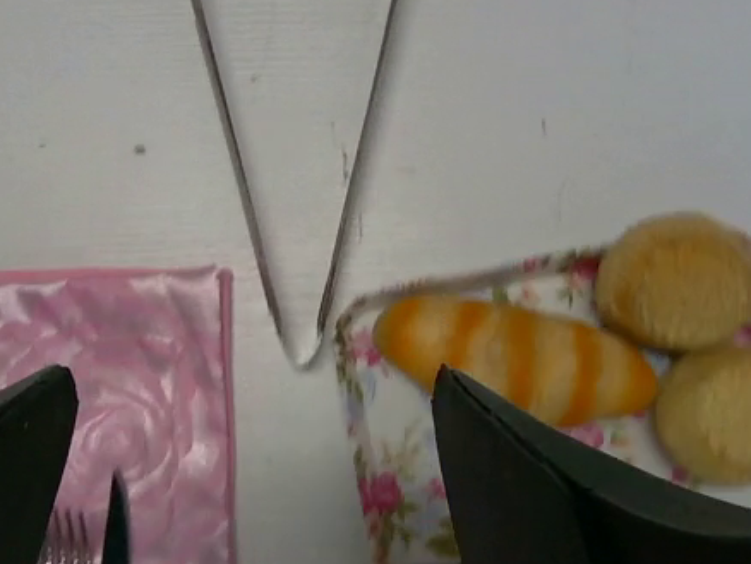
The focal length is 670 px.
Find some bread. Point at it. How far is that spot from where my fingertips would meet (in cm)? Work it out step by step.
Where the fingertips would meet: at (253, 385), depth ≈ 14.9 cm
Bread: at (561, 369), depth ≈ 30.0 cm
Ahead = object depth - fingertip depth = 30.0 - 14.9 = 15.1 cm
Right of the fingertips ≈ 13.2 cm
Down from the fingertips ≈ 1.0 cm
Distance = sqrt(ahead^2 + right^2 + down^2) = sqrt(15.1^2 + 13.2^2 + 1.0^2) = 20.1 cm
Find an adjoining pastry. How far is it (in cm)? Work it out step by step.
Location: (676, 287)
Edges: (677, 213), (677, 350)
Apparent size = 350 - 213 = 137 px
True size ≈ 6.4 cm
Distance = focal length * true size / apparent size = 670 * 6.4 / 137 = 31.3 cm
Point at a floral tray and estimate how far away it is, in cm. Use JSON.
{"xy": [390, 424], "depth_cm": 34.0}
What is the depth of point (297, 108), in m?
0.365
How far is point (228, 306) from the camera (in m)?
0.353
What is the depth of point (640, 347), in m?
0.319
